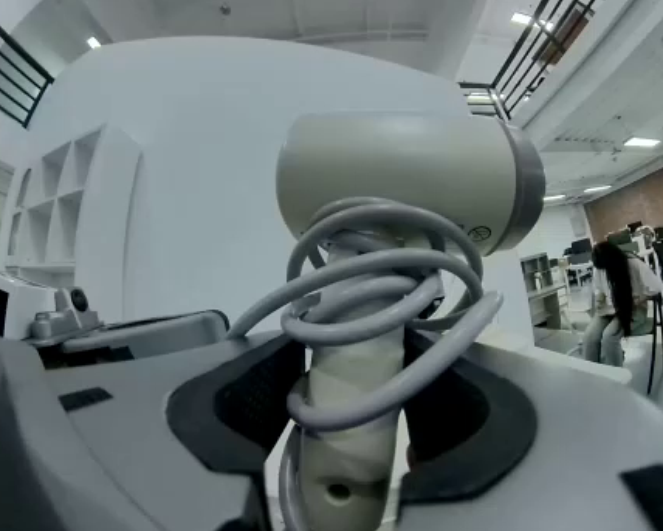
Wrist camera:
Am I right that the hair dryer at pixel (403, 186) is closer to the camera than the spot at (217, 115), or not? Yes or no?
yes

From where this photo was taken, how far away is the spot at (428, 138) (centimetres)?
8.7

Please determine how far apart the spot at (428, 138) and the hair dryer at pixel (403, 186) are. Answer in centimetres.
2.5

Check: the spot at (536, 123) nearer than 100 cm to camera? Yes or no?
no

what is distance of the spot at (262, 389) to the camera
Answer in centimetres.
8.5

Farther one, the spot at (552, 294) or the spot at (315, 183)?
spot at (552, 294)

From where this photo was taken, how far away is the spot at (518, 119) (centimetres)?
200.4

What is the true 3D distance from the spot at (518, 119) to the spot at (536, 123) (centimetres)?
28.4

